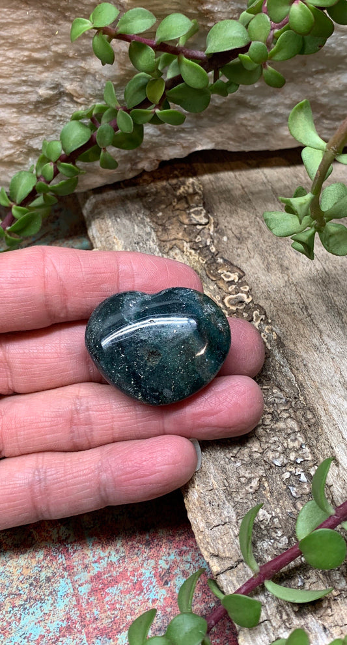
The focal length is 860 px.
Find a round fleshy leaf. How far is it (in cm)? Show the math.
Location: (226, 36)
Endpoints: (206, 43), (246, 30)
Apparent span = sqrt((246 - 206)^2 + (43 - 30)^2) = 42 px
Physical span ≈ 1.2 cm
Depth = focal length * physical span / apparent span = 860 * 1.2 / 42 = 24.6 cm
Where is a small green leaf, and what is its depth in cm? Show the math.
Location: (248, 537)
Endpoints: (249, 567), (250, 508)
Apparent span = sqrt((250 - 249)^2 + (567 - 508)^2) = 59 px
Physical span ≈ 1.6 cm
Depth = focal length * physical span / apparent span = 860 * 1.6 / 59 = 23.3 cm
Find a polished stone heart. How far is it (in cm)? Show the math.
Location: (158, 343)
Endpoints: (85, 342), (230, 343)
Apparent span = sqrt((230 - 85)^2 + (343 - 342)^2) = 145 px
Physical span ≈ 4.3 cm
Depth = focal length * physical span / apparent span = 860 * 4.3 / 145 = 25.5 cm
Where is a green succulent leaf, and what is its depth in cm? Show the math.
Location: (295, 593)
Endpoints: (266, 588), (329, 593)
Apparent span = sqrt((329 - 266)^2 + (593 - 588)^2) = 63 px
Physical span ≈ 1.6 cm
Depth = focal length * physical span / apparent span = 860 * 1.6 / 63 = 21.8 cm
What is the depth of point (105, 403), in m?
0.270
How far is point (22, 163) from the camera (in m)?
0.319
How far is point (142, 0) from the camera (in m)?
0.277
